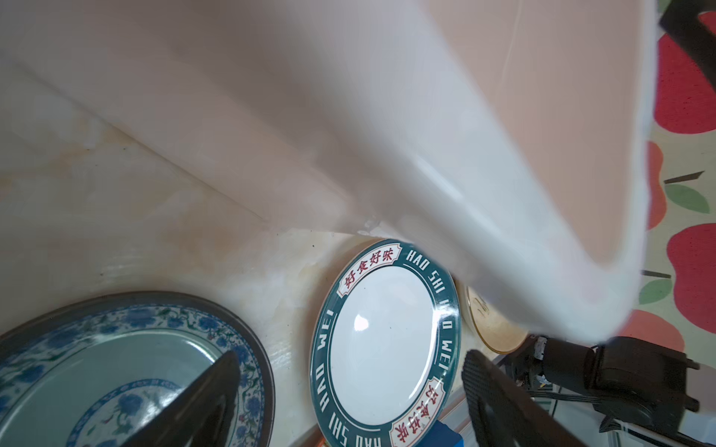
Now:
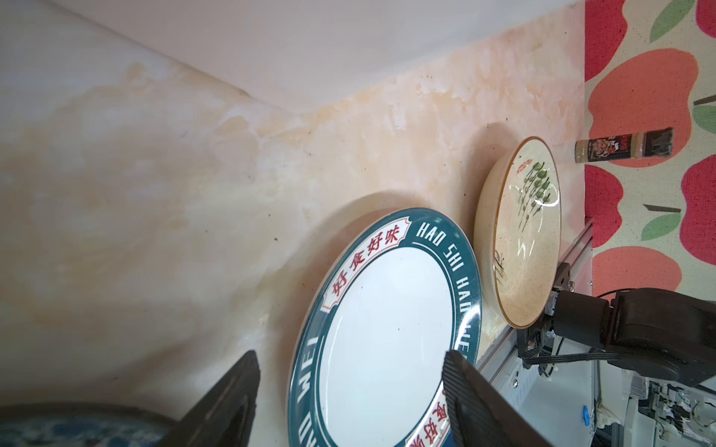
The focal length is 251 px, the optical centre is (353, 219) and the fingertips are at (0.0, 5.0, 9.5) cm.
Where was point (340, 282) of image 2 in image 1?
[350, 279]
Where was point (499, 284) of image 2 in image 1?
[480, 315]
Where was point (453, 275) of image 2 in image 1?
[436, 296]
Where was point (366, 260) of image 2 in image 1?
[369, 268]
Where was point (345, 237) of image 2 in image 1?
[354, 251]
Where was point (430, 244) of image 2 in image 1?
[417, 267]
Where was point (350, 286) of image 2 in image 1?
[356, 284]
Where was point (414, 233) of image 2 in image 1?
[404, 257]
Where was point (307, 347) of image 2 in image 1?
[326, 315]
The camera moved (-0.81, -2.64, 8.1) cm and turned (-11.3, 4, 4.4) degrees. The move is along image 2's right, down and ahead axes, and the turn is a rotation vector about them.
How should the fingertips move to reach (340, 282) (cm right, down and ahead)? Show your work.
Same point in image 1: (350, 279)
Lens distortion: small
With the camera's turn undone = (350, 279) rotated by (11.3, -4, -4.4) degrees = (335, 229)
Disparity in y = 229 - 282 = -53 px
Pixels from centre = 229 - 219 = 10 px
Depth = (focal length * move down - pixels from centre * move ahead) / disparity = (251 * (-2.64) - 10 * 8.1) / (-53) = (-662.64 - 81) / (-53) = -743.64 / (-53) = 14.0 cm
Right of the camera: about -0.7 cm
Down from the camera: about 3.3 cm
Offset = (right, down, depth) - fingertips = (-0.7, 3.3, 14.0) - (0.0, 5.0, 9.5) = (-0.7, -1.7, 4.5) cm
Between the fingers? no
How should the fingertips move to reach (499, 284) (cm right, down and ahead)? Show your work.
Same point in image 1: (480, 315)
Lens distortion: small
With the camera's turn undone = (480, 315) rotated by (11.3, -4, -4.4) degrees = (458, 251)
Disparity in x = 458 - 499 = -41 px
Pixels from centre = 458 - 353 = 105 px
Depth = (focal length * move right - pixels from centre * move ahead) / disparity = (251 * (-0.81) - 105 * 8.1) / (-41) = (-203.31 - 850.5) / (-41) = -1053.81 / (-41) = 25.7 cm
Right of the camera: about 15.1 cm
Down from the camera: about 6.3 cm
Offset = (right, down, depth) - fingertips = (15.1, 6.3, 25.7) - (0.0, 5.0, 9.5) = (15.1, 1.3, 16.2) cm
Between the fingers? no
